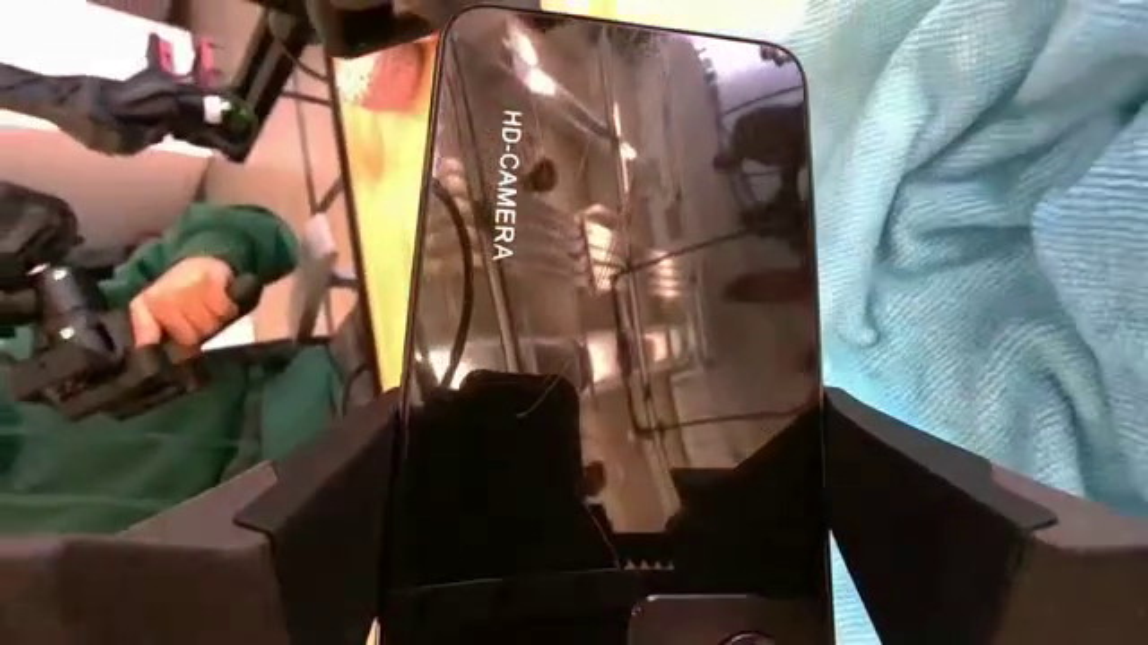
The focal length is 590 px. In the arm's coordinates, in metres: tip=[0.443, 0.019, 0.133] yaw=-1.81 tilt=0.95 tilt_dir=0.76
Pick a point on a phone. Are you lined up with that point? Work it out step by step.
Phone: pixel (612, 350)
Spot straight below the gripper: (629, 423)
Offset right in the picture ≈ 0.009 m (measured parallel to the ground, though from here the point appears left of the landing spot)
Offset up in the picture ≈ 0.014 m
Picture right, in the arm's axes = (cos(yaw), sin(yaw)) = (cos(-1.81), sin(-1.81)) = (-0.237, -0.972)
Picture up, in the arm's axes = (-sin(yaw), cos(yaw)) = (0.972, -0.237)
Move = offset right × picture right + offset up × picture up = 0.009 × (-0.237, -0.972) + 0.014 × (0.972, -0.237) = (0.011, -0.012) m
New position = tip + move = (0.443, 0.019) + (0.011, -0.012) = (0.454, 0.007) m
Length of the move = √(0.011² + (-0.012)²) = 0.016 m
Lined up (within 0.02 m)? 0.016 < 0.02, so yes
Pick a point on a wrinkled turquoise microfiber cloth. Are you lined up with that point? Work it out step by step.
Wrinkled turquoise microfiber cloth: pixel (978, 95)
Spot straight below the gripper: (629, 423)
Offset right in the picture ≈ 0.034 m
Offset up in the picture ≈ 0.083 m
Picture right, in the arm's axes = (cos(yaw), sin(yaw)) = (cos(-1.81), sin(-1.81)) = (-0.237, -0.972)
Picture up, in the arm's axes = (-sin(yaw), cos(yaw)) = (0.972, -0.237)
Move = offset right × picture right + offset up × picture up = 0.034 × (-0.237, -0.972) + 0.083 × (0.972, -0.237) = (0.073, -0.053) m
New position = tip + move = (0.443, 0.019) + (0.073, -0.053) = (0.516, -0.034) m
Length of the move = √(0.073² + (-0.053)²) = 0.090 m
Lined up (within 0.02 m)? 0.090 ≥ 0.02, so no
